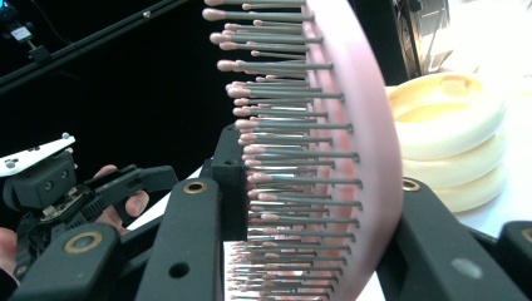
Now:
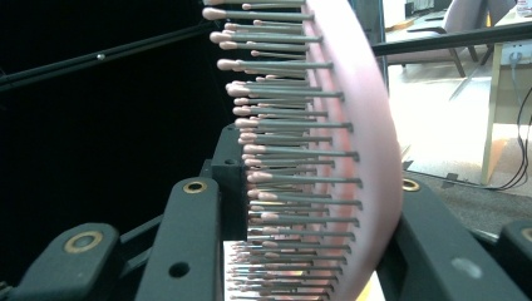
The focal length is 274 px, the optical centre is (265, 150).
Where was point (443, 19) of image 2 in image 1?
out of view
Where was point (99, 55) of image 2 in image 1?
[145, 13]
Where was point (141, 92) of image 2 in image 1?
[187, 46]
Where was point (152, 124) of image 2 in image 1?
[203, 77]
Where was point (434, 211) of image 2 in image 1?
on the gripper
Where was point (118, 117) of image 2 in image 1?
[171, 73]
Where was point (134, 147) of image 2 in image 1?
[190, 101]
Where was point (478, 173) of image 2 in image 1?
out of view
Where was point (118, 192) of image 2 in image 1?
[183, 145]
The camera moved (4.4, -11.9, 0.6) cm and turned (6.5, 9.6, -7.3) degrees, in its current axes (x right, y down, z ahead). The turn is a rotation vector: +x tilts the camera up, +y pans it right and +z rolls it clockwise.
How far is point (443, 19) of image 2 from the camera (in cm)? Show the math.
In image 1: out of view, so can't triangulate
Estimated depth ≈ 274.8 cm
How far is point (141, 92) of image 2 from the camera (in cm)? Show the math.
In image 1: (187, 46)
Lens distortion: small
With the camera's turn undone = (187, 46) rotated by (-6.5, -9.6, 7.3) degrees = (151, 63)
Parallax in y = 63 - 92 = -29 px
Pixels from centre = 63 - 150 = -87 px
Depth = (focal length * move down - pixels from centre * move ahead) / parallax = (274 * (-11.9) - (-87) * 0.6) / (-29) = (-3260.6 - (-52.2)) / (-29) = -3208.4 / (-29) = 110.6 cm
